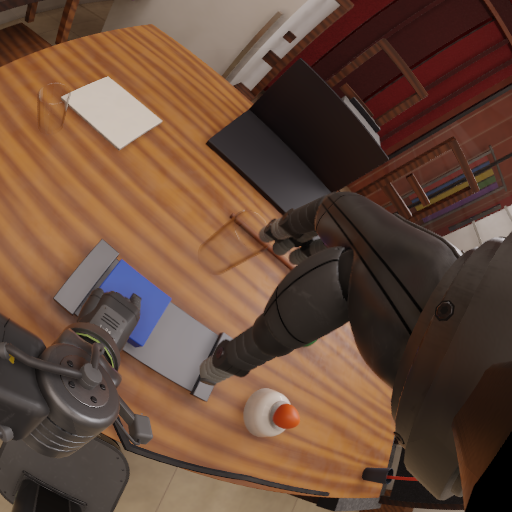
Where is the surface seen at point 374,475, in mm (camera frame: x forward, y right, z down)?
(550, 359, 666)

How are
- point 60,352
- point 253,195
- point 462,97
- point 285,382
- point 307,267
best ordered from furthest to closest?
point 462,97 > point 253,195 > point 285,382 > point 60,352 > point 307,267

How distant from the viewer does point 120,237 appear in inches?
17.16

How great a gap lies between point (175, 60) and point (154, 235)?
682 millimetres

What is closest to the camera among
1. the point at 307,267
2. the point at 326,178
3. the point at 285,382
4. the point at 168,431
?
the point at 307,267

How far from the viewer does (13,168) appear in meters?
0.324

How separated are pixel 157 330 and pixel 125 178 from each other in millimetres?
307

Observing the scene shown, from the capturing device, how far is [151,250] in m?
0.467

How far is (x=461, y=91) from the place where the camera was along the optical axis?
56.09 inches

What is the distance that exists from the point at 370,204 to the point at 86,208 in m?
0.477

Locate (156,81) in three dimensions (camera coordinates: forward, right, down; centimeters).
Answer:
(62.2, -29.2, -51.3)

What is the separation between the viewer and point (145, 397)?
365 millimetres

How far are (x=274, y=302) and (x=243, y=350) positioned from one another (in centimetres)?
2.7

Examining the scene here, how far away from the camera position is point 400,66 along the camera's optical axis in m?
1.131

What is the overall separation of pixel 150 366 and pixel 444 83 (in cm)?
262.8

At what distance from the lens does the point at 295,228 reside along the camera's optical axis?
0.466 feet

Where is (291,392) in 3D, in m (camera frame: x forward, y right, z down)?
(0.548, 0.081, 0.313)

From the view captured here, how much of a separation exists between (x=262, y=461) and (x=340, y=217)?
1.841 feet

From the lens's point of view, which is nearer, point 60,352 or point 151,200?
point 60,352

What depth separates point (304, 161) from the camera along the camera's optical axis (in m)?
0.901

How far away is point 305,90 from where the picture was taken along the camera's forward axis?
0.709m

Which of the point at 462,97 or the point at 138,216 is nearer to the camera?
the point at 138,216

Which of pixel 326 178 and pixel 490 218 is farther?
pixel 490 218
